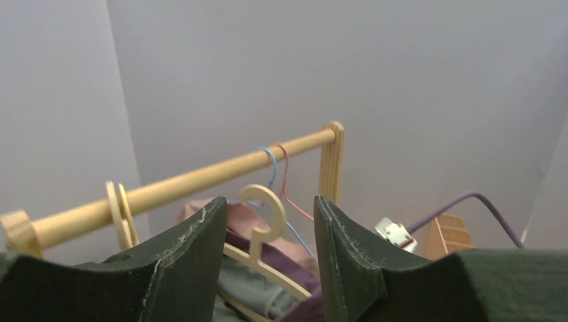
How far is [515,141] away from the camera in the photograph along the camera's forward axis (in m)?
0.834

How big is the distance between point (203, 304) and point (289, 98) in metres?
0.677

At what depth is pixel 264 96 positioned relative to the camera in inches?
28.93

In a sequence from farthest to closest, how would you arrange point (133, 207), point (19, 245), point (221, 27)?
point (221, 27) > point (133, 207) > point (19, 245)

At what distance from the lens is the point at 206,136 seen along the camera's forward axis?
76.4 cm

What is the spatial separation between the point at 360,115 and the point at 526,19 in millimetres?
464

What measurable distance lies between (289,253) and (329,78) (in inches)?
17.65

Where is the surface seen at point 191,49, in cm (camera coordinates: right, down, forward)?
(-22.6, -27.3, 68.4)

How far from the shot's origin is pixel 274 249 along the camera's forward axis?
45.2 cm

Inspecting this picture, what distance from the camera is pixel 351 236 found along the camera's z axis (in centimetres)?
9.0

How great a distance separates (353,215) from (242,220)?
0.446 meters

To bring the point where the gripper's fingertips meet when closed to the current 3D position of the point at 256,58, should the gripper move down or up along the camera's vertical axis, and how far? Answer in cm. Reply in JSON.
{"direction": "up", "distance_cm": 27.5}

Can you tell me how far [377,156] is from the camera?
0.815 meters

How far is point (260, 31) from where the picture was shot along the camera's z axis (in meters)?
0.681

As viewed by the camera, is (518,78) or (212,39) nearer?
(212,39)

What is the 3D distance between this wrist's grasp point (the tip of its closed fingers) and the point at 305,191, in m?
0.689

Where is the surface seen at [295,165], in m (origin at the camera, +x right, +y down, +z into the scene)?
(0.024, 0.003, 0.802)

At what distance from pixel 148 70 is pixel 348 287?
2.489 ft

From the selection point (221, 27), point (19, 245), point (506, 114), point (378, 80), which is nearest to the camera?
point (19, 245)

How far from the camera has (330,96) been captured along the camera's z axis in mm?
745

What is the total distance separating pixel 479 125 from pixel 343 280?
0.905 meters

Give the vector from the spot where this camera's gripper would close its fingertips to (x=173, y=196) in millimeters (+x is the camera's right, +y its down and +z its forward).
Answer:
(-129, 19, 197)

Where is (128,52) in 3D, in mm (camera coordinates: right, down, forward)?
(-374, -264, 679)

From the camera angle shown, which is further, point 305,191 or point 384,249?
point 305,191

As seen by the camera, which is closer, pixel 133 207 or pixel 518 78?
pixel 133 207

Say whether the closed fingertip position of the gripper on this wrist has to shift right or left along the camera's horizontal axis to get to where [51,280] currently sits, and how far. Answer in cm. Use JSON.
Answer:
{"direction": "left", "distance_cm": 2.4}

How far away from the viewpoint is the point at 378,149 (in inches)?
31.79
